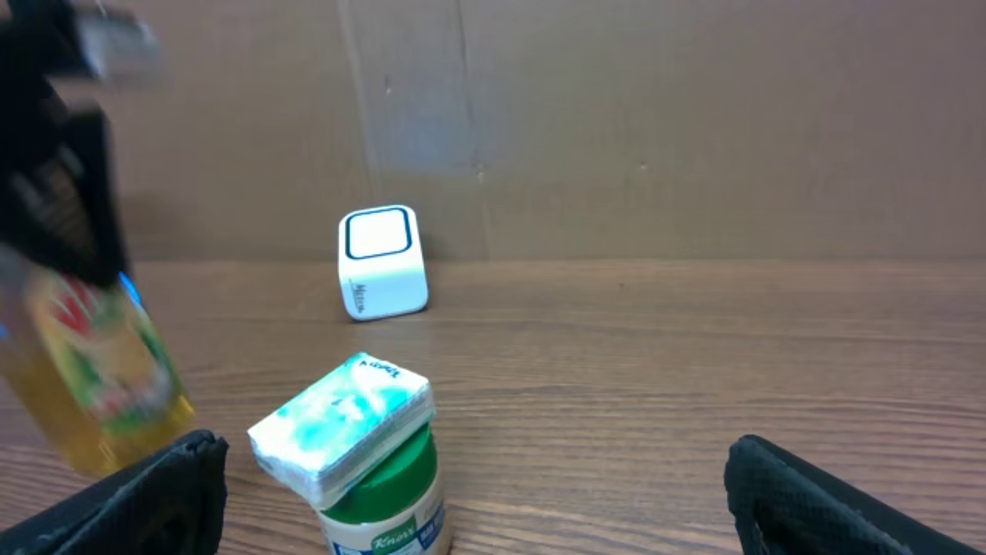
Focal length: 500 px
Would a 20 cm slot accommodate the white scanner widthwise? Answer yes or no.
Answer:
Yes
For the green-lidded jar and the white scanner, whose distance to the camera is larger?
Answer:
The white scanner
